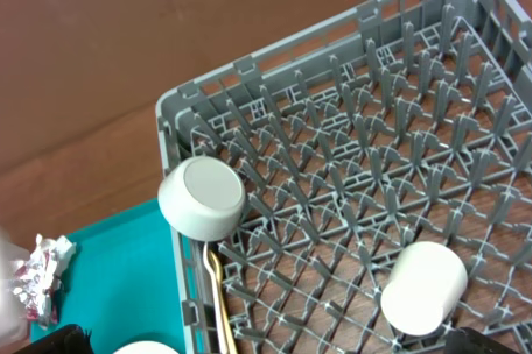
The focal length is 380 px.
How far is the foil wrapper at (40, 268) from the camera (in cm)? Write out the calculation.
Actual span ≈ 12.8 cm
Endpoints: (28, 318), (48, 239)
Span in the image = √((48 − 28)² + (318 − 239)²) = 81 px
Distance = focal length × actual span / span in the image = 380 × 12.8 / 81 = 60.0 cm
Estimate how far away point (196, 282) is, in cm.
48.2
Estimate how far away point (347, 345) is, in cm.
45.8
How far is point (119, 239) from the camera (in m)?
0.635
